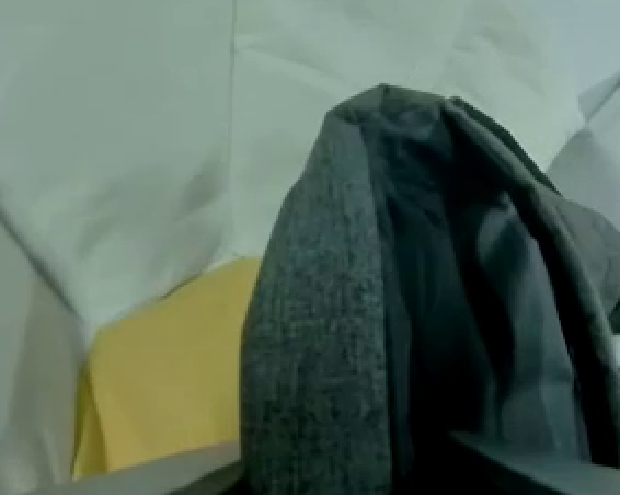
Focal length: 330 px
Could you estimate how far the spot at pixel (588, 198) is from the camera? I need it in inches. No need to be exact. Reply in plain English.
The depth of the spot at pixel (588, 198) is 13 inches.
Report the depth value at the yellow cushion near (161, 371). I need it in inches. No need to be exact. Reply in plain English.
The distance between the lens and the yellow cushion near (161, 371) is 7 inches.
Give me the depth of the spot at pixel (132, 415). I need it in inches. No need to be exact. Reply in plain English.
In camera coordinates, the spot at pixel (132, 415) has a depth of 6 inches.
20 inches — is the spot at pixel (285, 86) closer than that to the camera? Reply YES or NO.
YES
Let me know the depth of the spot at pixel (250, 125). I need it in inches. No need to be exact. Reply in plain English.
The picture puts the spot at pixel (250, 125) at a depth of 10 inches.
